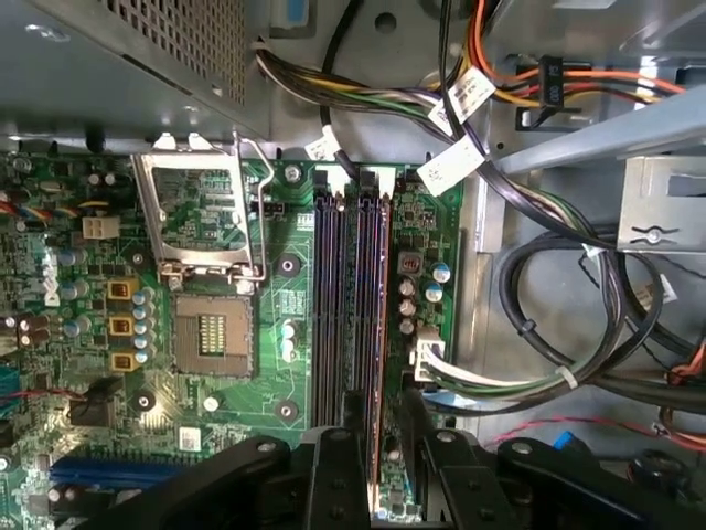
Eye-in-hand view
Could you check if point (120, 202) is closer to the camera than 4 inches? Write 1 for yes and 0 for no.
0

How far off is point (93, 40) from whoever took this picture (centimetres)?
It's roughly 8.0 centimetres from the lens.

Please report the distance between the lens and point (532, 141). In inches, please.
Close to 7.9 inches.

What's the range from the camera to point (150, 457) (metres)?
Point (150, 457) sits about 0.231 metres away.

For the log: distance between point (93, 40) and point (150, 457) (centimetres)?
I get 21.7 centimetres.

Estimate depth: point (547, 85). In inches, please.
Around 6.8 inches.

